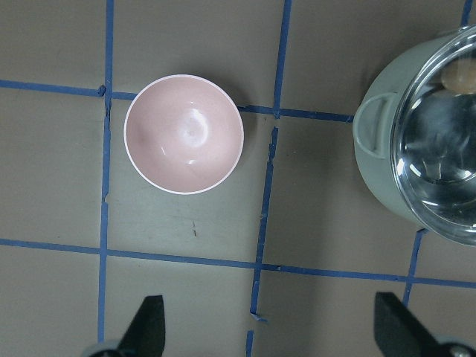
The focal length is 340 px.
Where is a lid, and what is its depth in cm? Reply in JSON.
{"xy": [433, 130], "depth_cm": 45.0}
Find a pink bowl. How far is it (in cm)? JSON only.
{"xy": [184, 135], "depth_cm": 48.9}
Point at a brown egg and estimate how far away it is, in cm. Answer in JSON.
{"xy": [458, 74], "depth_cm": 41.4}
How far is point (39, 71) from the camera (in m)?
0.479
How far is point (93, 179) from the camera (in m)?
0.508
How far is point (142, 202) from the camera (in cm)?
51.5
